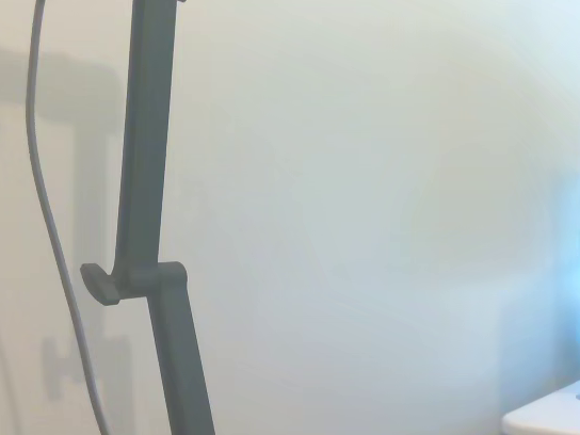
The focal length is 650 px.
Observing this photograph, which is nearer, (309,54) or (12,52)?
(12,52)

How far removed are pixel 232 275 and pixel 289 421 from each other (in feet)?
0.610

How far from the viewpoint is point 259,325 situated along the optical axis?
69.6 centimetres

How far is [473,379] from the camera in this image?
41.45 inches

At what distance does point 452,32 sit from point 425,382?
21.01 inches

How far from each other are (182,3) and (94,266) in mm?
293

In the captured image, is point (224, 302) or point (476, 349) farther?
point (476, 349)

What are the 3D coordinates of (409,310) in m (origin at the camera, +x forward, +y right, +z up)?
(0.916, 0.167, -0.131)

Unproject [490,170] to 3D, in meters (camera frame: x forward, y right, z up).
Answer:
(1.112, 0.342, 0.081)

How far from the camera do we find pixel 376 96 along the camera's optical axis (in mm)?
862

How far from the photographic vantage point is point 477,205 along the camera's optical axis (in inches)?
42.16

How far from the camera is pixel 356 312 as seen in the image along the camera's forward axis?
2.701ft

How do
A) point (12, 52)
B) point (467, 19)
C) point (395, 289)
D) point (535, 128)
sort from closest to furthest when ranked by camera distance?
point (12, 52) → point (395, 289) → point (467, 19) → point (535, 128)

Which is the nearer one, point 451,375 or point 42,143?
point 42,143

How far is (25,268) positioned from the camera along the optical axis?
51.0 centimetres

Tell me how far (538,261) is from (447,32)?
507 millimetres

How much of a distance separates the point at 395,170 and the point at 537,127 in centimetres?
51.2

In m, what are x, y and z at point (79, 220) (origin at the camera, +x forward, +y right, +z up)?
(0.540, -0.171, -0.002)

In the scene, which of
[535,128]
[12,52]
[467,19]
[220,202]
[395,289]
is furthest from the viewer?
[535,128]

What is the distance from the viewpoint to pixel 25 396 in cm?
51.1

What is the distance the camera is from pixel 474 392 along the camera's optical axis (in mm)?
1055

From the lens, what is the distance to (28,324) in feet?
1.679

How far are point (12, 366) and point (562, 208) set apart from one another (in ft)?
3.791
